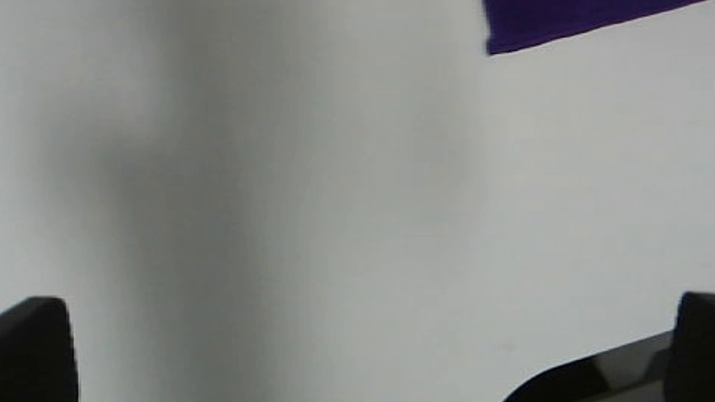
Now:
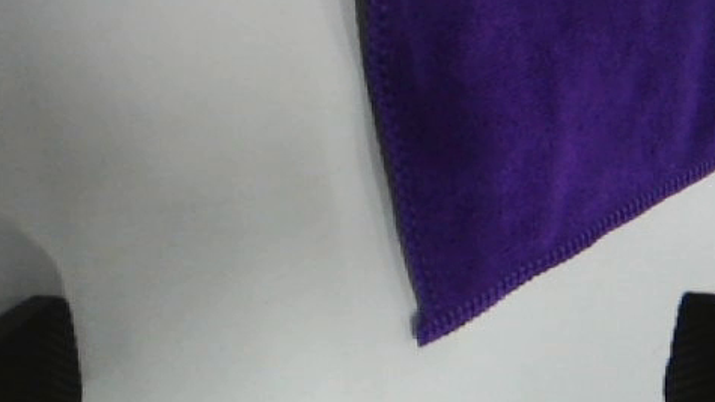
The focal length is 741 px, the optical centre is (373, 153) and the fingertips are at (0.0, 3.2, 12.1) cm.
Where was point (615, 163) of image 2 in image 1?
out of view
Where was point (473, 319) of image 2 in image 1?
[527, 48]
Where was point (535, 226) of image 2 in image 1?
out of view
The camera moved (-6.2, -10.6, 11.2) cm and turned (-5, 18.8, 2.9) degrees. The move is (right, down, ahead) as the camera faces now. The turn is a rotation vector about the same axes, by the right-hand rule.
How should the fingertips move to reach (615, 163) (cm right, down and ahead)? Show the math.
Same point in image 1: out of view, so can't triangulate
Depth by eye ≈ 19.8 cm
Right of the camera = (x - centre x) * depth / focal length = (615 - 373) * 19.8 / 741 = 6.5 cm
Down from the camera = (y - centre y) * depth / focal length = (163 - 153) * 19.8 / 741 = 0.3 cm
From the fingertips = (right, down, depth) - fingertips = (6.5, 0.3, 19.8) - (0.0, 3.2, 12.1) = (6.5, -2.9, 7.7) cm
Is that point where the fingertips would close? no
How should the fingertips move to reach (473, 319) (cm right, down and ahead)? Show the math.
Same point in image 1: (527, 48)
Lens distortion: small
Without the rotation = (527, 48) rotated by (5, -18.8, -2.9) degrees = (274, -19)
Parallax in y = -19 - 319 = -338 px
Pixels from centre = -19 - 153 = -172 px
Depth = (focal length * move down - pixels from centre * move ahead) / parallax = (741 * (-10.6) - (-172) * 11.2) / (-338) = (-7854.6 - (-1926.4)) / (-338) = -5928.2 / (-338) = 17.5 cm
Right of the camera = (x - centre x) * depth / focal length = (473 - 373) * 17.5 / 741 = 2.4 cm
Down from the camera = (y - centre y) * depth / focal length = (319 - 153) * 17.5 / 741 = 3.9 cm
From the fingertips = (right, down, depth) - fingertips = (2.4, 3.9, 17.5) - (0.0, 3.2, 12.1) = (2.4, 0.7, 5.4) cm
Is that point where the fingertips would close? no
